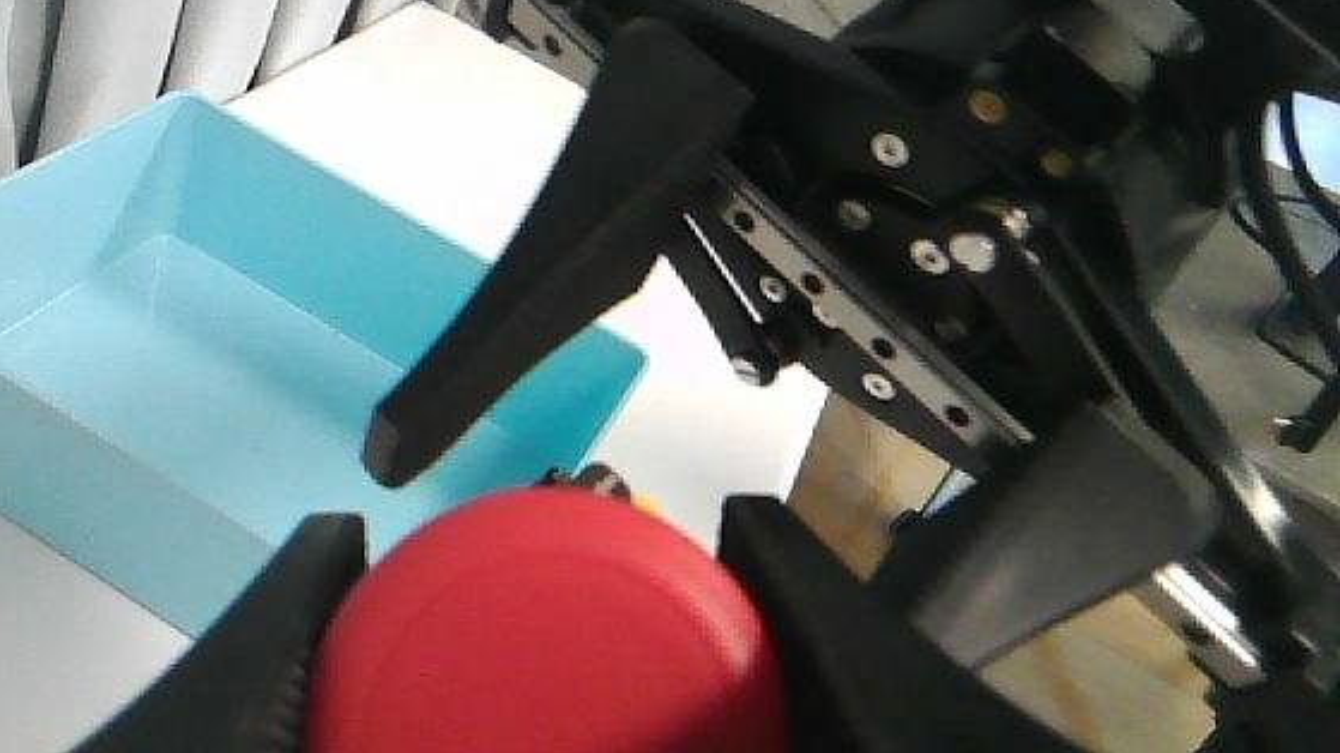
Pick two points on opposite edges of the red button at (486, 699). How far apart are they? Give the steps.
Physical size ≈ 3.7 cm
Opposite edges: (310, 699), (782, 699)
Apparent size = 782 - 310 = 472 px
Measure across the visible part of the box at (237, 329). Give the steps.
Physical size ≈ 24.8 cm
Opposite edges: (98, 572), (327, 173)
Apparent size = √((327 - 98)² + (572 - 173)²) = 460 px
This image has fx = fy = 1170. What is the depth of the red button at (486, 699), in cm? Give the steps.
Depth = focal length · physical size / apparent size = 1170 · 3.7 / 472 = 9.2 cm
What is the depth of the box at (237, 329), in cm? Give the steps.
Depth = focal length · physical size / apparent size = 1170 · 24.8 / 460 = 63.1 cm
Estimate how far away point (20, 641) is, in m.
0.505
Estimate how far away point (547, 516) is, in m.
0.095
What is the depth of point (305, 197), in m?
0.678
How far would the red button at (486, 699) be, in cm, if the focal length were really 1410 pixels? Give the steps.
Depth = focal length · physical size / apparent size = 1410 · 3.7 / 472 = 11.1 cm
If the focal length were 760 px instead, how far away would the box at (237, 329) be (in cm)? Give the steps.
Depth = focal length · physical size / apparent size = 760 · 24.8 / 460 = 41.0 cm
